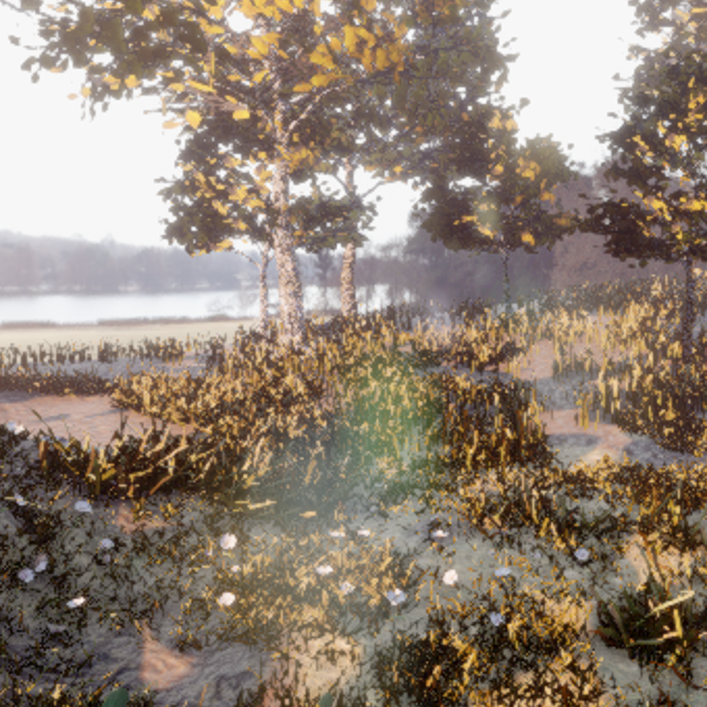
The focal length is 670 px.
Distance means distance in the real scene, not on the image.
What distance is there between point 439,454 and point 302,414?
5.65 m

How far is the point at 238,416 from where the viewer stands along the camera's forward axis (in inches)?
865

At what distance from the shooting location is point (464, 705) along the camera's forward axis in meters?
8.56

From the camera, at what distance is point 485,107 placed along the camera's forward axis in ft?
121

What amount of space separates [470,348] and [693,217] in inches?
393

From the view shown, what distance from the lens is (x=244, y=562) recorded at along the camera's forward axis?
1214cm

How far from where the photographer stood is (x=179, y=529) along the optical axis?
1238cm

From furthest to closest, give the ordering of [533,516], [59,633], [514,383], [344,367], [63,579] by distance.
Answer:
[344,367]
[514,383]
[533,516]
[63,579]
[59,633]

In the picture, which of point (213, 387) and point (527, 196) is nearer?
point (213, 387)

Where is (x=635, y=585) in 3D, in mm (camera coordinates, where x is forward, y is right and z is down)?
(10389, 4457, 3576)

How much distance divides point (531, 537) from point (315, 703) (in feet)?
18.2

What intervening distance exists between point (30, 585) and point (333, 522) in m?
5.24

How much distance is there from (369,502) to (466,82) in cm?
2822

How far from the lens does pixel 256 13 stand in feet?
99.6

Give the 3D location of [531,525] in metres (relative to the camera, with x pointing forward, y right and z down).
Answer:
(13.23, 3.58, 3.30)

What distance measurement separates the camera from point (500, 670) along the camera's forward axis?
9.16 m

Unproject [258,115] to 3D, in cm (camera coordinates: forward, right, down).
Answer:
(3216, -441, -1166)

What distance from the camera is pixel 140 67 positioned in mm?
27842

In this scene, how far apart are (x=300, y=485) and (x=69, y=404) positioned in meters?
17.1

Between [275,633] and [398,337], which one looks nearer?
[275,633]

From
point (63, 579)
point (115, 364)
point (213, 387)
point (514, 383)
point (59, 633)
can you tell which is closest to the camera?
point (59, 633)

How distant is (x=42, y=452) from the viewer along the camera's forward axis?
12.5 metres

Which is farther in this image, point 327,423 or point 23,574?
point 327,423
